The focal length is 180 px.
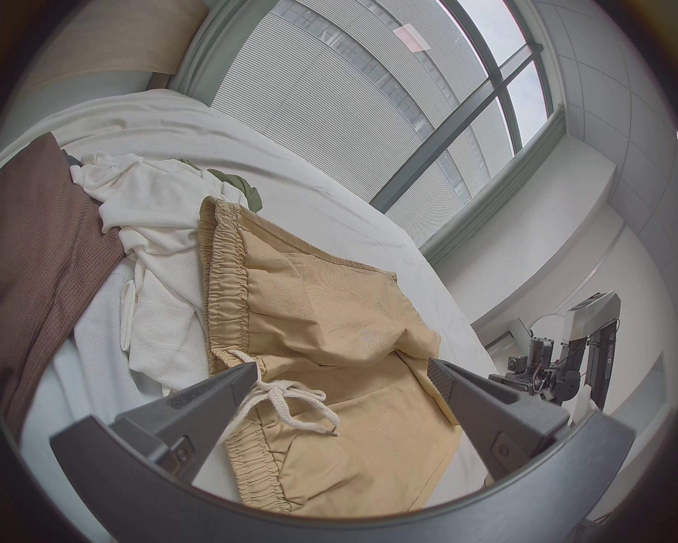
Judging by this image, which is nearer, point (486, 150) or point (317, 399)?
point (317, 399)

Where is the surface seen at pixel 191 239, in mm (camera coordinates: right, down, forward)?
(-130, -28, 133)

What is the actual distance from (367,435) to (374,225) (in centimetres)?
78.8

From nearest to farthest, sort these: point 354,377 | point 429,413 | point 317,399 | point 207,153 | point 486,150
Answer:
point 317,399
point 354,377
point 429,413
point 207,153
point 486,150

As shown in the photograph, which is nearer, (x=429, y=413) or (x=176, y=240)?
(x=176, y=240)

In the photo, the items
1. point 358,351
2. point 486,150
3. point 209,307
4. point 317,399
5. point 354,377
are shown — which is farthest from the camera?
point 486,150

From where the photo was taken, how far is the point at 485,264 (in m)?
1.60

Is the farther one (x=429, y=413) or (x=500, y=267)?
(x=500, y=267)

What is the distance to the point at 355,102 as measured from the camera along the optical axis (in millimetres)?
868

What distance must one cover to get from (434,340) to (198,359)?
0.38 meters

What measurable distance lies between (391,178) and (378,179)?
11.6 centimetres

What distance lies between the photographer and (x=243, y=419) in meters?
0.10

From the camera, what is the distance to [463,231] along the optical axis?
1.64m

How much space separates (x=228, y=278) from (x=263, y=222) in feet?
0.37

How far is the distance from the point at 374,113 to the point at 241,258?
1.33 m

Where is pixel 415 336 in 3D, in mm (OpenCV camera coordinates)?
(113, 96, 251)

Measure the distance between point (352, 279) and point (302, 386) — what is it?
9.74 inches

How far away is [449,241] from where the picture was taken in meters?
1.70

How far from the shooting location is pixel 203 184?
17.9 cm

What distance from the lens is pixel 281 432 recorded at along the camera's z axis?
4.26 inches

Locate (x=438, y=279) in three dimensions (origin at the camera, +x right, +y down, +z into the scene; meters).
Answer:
(0.646, 0.053, 1.093)

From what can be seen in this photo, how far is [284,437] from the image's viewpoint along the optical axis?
0.11m

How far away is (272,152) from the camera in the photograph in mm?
583
